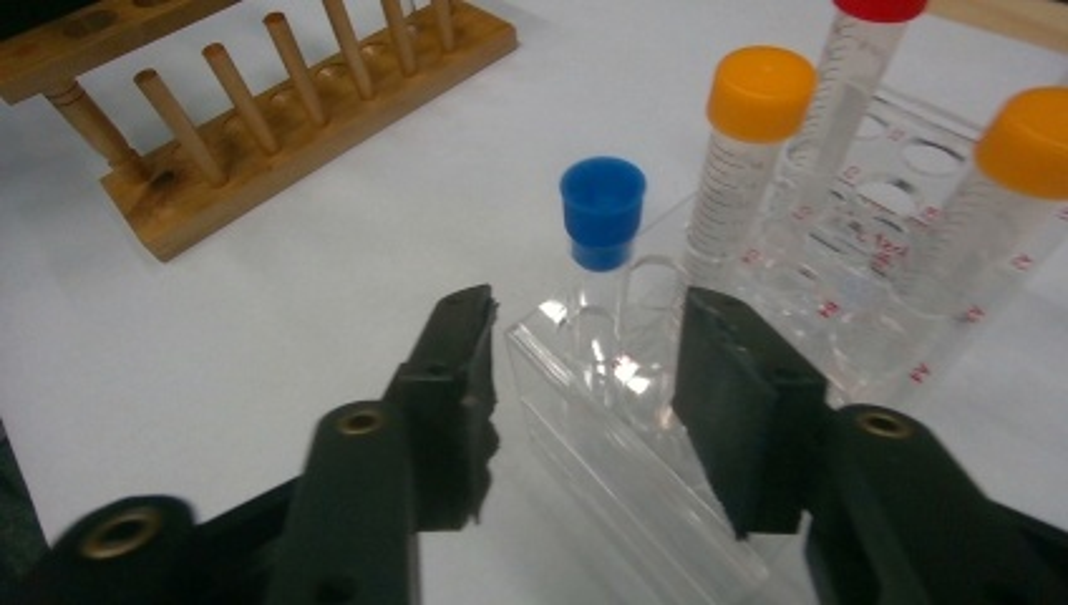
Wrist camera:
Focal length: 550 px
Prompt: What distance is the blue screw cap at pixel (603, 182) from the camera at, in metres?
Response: Approx. 0.105 m.

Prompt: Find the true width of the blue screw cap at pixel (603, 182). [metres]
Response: Approx. 0.014 m.

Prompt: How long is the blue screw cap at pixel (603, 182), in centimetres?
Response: Approx. 2.3 cm.

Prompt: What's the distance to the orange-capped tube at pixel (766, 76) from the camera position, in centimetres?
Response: Approx. 11.2 cm.

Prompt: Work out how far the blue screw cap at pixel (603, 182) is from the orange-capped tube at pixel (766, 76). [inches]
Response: Approx. 1.7 in.

